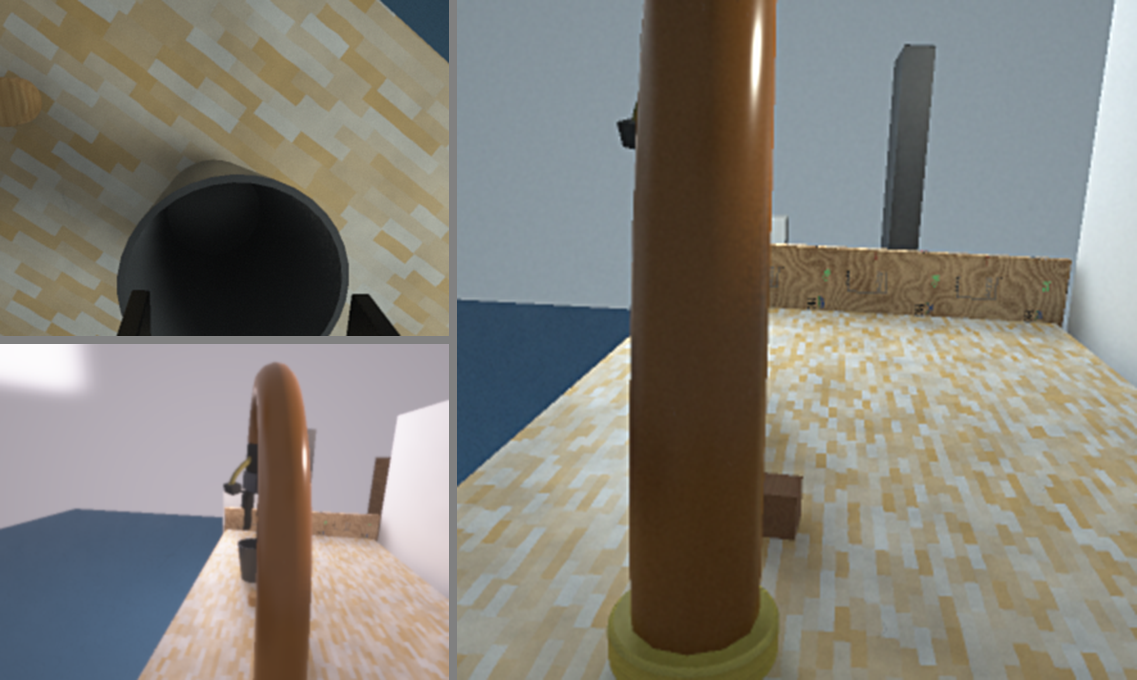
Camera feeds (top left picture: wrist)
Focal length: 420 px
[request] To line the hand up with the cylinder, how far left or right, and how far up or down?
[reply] left: 12 cm; up: 7 cm
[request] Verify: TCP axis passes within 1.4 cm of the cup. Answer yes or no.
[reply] no
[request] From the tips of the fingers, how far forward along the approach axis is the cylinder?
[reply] about 10 cm
